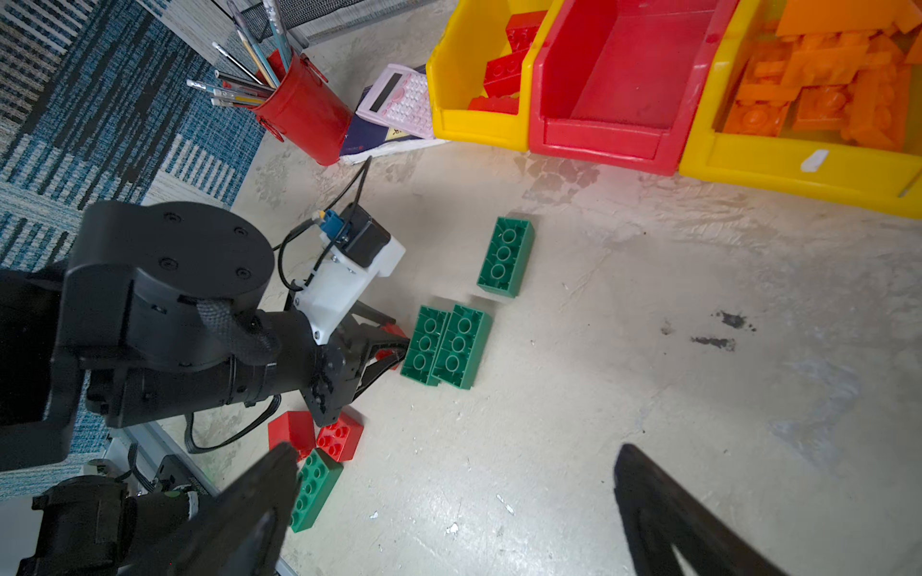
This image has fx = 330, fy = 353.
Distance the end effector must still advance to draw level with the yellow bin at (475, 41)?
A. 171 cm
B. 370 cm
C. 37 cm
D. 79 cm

C

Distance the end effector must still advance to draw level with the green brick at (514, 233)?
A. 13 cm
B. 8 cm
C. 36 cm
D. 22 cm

D

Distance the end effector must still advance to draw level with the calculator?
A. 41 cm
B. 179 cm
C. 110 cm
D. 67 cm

A

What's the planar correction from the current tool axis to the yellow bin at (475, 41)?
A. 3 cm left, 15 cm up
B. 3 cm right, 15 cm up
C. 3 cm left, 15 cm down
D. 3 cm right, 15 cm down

B

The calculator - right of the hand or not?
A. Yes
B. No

B

